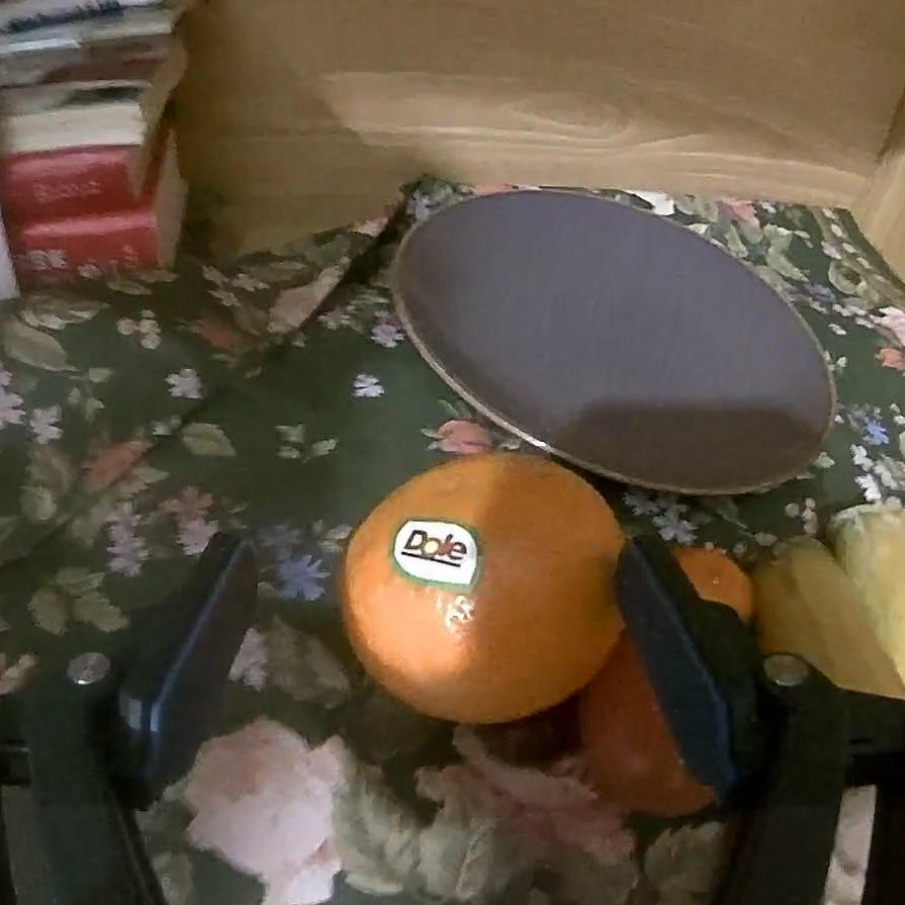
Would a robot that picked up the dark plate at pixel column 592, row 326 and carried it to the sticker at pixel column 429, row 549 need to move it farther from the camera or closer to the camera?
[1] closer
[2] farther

1

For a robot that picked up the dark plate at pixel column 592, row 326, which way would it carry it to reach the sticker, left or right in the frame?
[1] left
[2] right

1

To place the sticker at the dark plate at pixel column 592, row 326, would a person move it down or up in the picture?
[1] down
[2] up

2

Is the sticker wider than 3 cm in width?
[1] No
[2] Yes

1

